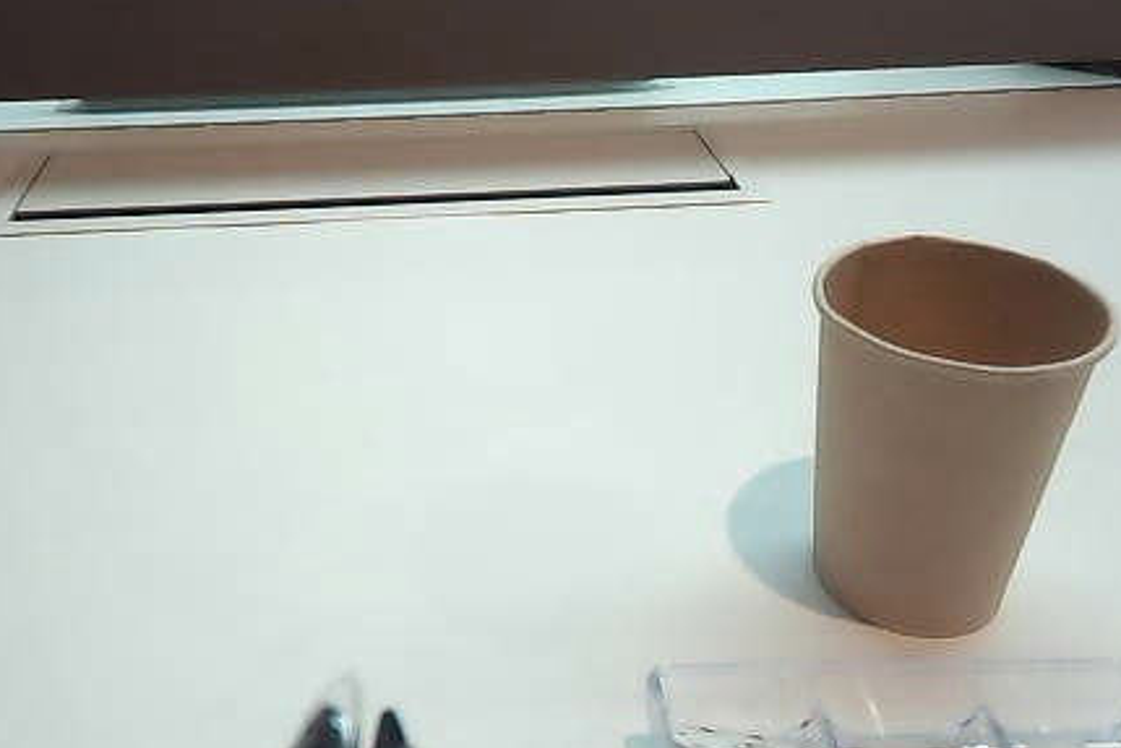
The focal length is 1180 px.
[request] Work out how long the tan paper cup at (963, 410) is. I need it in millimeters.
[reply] Roughly 108 mm
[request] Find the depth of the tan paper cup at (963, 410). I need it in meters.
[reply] Roughly 0.289 m
